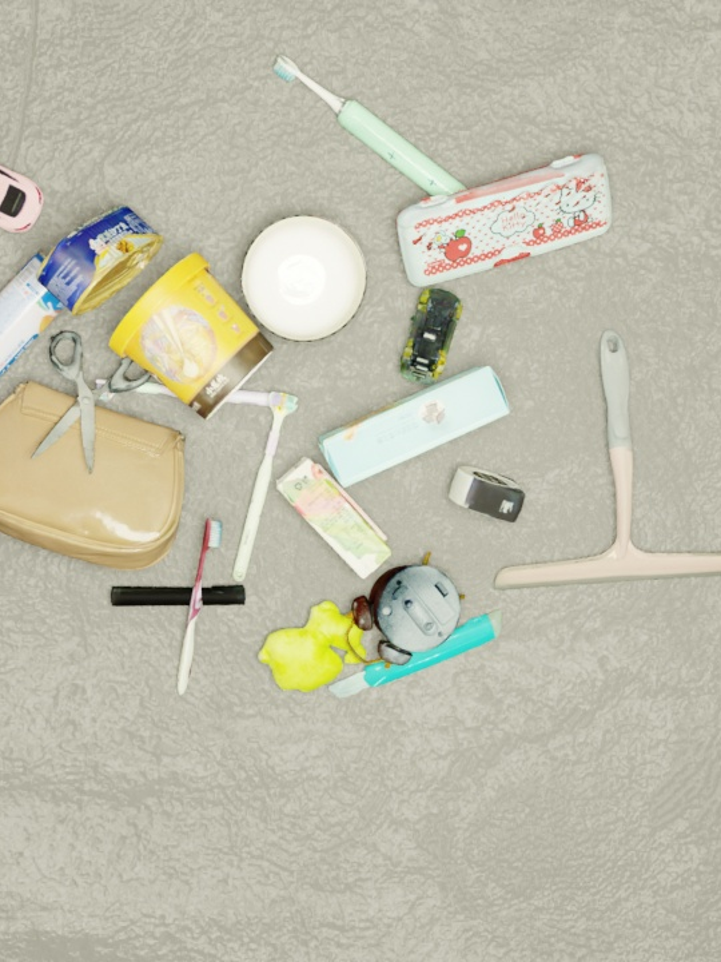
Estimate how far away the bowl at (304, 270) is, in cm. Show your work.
Edges: (304, 215), (304, 341)
True span ≈ 11.9 cm
Span in the image = 341 - 215 = 126 px
Focal length ≈ 1230 px
Depth = focal length · true span / span in the image = 1230 · 11.9 / 126 = 116.2 cm
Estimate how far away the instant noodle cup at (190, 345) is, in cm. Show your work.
Edges: (144, 293), (239, 387)
True span ≈ 12.3 cm
Span in the image = √((239 - 144)² + (387 - 293)²) = 134 px
Depth = focal length · true span / span in the image = 1230 · 12.3 / 134 = 112.9 cm
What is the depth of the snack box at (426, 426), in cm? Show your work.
Edges: (327, 464), (502, 386)
True span ≈ 18.1 cm
Span in the image = √((502 - 327)² + (464 - 386)²) = 192 px
Depth = focal length · true span / span in the image = 1230 · 18.1 / 192 = 116.0 cm
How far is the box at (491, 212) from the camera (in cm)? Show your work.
Edges: (400, 253), (611, 190)
True span ≈ 20.5 cm
Span in the image = √((611 - 400)² + (253 - 190)²) = 220 px
Depth = focal length · true span / span in the image = 1230 · 20.5 / 220 = 114.6 cm
